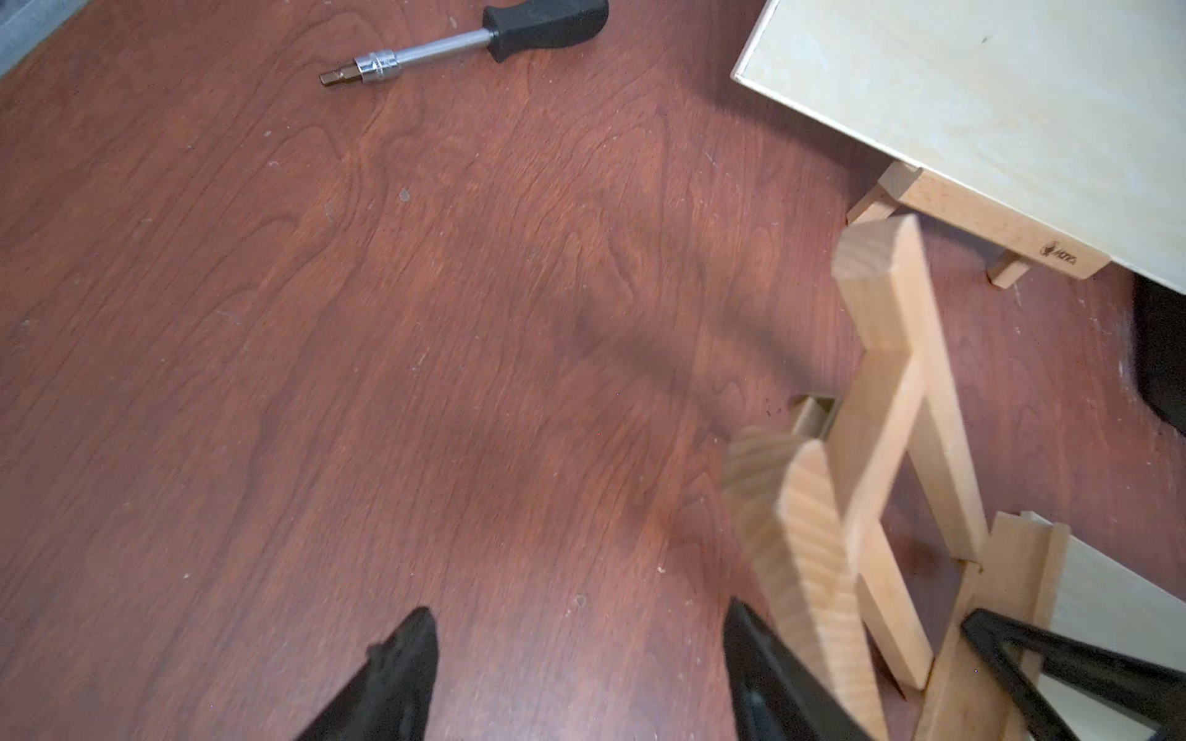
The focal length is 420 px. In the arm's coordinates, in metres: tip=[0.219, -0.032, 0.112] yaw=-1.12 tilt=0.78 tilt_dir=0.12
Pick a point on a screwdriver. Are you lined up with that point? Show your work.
Screwdriver: at (537, 24)
Going straight down, the gripper lands at: (515, 555)
Offset right in the picture ≈ -0.001 m
Offset up in the picture ≈ 0.285 m
Picture right, in the arm's axes = (cos(yaw), sin(yaw)) = (cos(-1.12), sin(-1.12)) = (0.436, -0.900)
Picture up, in the arm's axes = (-sin(yaw), cos(yaw)) = (0.900, 0.436)
Move = offset right × picture right + offset up × picture up = -0.001 × (0.436, -0.900) + 0.285 × (0.900, 0.436) = (0.256, 0.125) m
Target = tip + move = (0.219, -0.032) + (0.256, 0.125) = (0.475, 0.093) m
Distance to move = √(0.256² + 0.125²) = 0.285 m
Lined up (within 0.02 m)? 0.285 ≥ 0.02, so no
